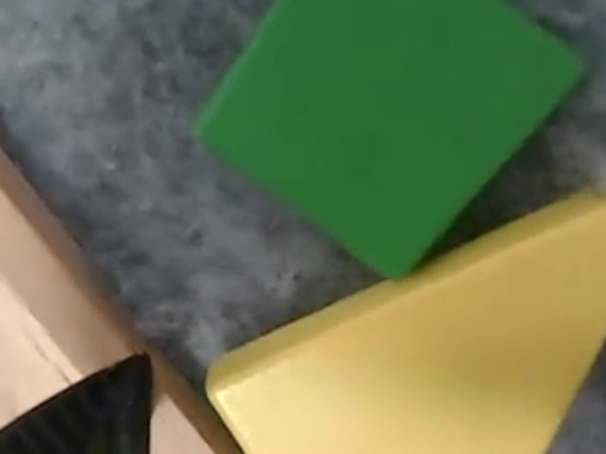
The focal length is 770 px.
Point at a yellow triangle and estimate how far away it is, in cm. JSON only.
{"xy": [394, 415], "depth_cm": 12.2}
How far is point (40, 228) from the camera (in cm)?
12.0
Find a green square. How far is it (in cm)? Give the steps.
Pixel: (391, 81)
Endpoints: (273, 8), (490, 175)
Apparent size = sqrt((490 - 273)**2 + (175 - 8)**2) = 274 px
Physical size ~ 3.6 cm
Depth = focal length * physical size / apparent size = 770 * 3.6 / 274 = 10.1 cm
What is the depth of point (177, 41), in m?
0.11
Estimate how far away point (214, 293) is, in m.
0.12
